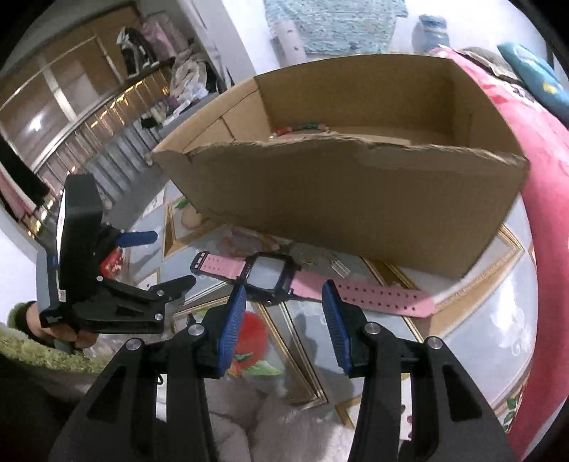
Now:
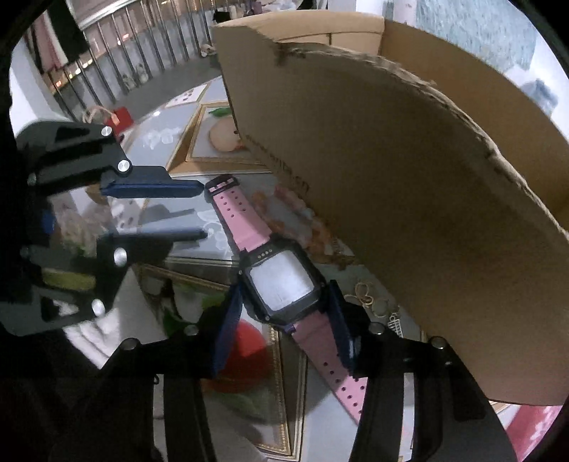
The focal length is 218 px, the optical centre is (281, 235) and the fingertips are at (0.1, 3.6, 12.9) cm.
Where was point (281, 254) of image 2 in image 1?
[256, 262]
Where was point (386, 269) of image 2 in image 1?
[317, 237]
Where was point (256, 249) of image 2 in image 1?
[242, 272]
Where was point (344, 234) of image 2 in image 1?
[280, 233]
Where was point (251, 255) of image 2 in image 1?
[241, 276]
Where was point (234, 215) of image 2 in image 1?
[218, 268]
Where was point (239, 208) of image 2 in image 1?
[218, 262]
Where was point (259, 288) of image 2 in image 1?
[255, 284]
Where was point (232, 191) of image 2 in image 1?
[208, 258]
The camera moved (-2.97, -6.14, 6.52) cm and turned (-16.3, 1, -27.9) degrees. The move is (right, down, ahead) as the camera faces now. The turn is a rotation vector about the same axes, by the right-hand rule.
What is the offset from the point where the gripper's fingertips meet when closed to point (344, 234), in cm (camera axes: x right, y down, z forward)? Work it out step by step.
Match in image 1: (280, 233)
Lens distortion: small
Without the rotation = (280, 233) rotated by (16.3, -1, 27.9) degrees = (293, 170)
Parallax in y = 170 − 234 = -64 px
Pixels from centre = 170 − 235 = -65 px
Depth = (focal length × move down − pixels from centre × move ahead) / parallax = (218 × (-6.14) − (-65) × 6.52) / (-64) = (-1338.52 − (-423.8)) / (-64) = -914.72 / (-64) = 14.3 cm
Right of the camera = (x − centre x) × depth / focal length = (344 − 281) × 14.3 / 218 = 4.1 cm
Down from the camera = (y − centre y) × depth / focal length = (234 − 235) × 14.3 / 218 = -0.1 cm
Offset = (right, down, depth) − fingertips = (4.1, -0.1, 14.3) − (0.1, 3.6, 12.9) = (4.0, -3.7, 1.4) cm
Between the fingers? no
